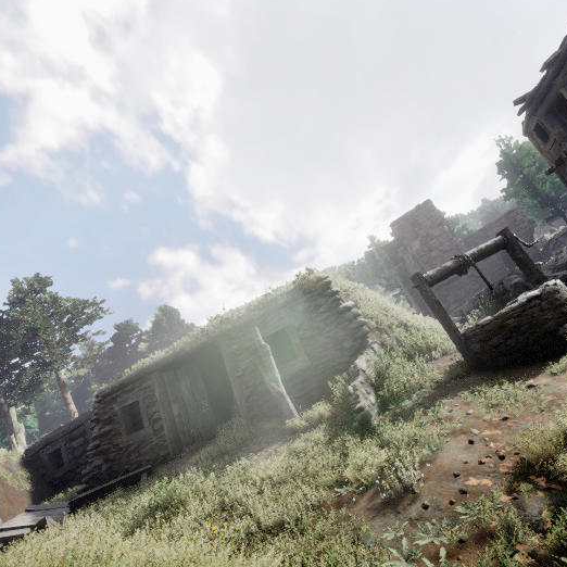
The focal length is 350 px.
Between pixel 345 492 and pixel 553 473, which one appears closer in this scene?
pixel 553 473

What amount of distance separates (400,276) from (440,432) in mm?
28152

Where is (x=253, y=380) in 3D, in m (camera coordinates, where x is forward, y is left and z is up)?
(9.33, 0.77, -2.62)

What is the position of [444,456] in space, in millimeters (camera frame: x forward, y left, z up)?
(3483, -1685, -1807)

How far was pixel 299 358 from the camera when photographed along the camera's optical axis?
8716 millimetres

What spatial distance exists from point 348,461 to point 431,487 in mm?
1258

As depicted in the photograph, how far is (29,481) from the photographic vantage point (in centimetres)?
1358

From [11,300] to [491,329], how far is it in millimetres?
30397

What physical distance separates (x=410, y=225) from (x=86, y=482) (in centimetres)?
2898

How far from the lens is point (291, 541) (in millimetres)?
3191

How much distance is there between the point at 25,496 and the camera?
42.5 feet

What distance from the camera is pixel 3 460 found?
13.9m

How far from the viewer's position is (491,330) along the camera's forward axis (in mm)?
5200

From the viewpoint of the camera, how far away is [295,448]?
5.37 meters

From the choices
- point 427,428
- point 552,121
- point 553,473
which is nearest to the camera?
point 553,473

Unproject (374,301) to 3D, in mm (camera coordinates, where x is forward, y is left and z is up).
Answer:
(10276, -2755, -558)

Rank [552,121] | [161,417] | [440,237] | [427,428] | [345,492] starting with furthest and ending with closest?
[440,237] > [552,121] > [161,417] > [427,428] > [345,492]

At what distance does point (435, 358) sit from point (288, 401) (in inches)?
136

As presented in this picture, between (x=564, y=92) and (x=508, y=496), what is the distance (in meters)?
18.4

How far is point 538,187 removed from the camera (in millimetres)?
31343

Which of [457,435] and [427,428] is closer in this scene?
[457,435]

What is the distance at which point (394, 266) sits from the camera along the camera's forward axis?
33.6 metres

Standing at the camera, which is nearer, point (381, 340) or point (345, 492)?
point (345, 492)
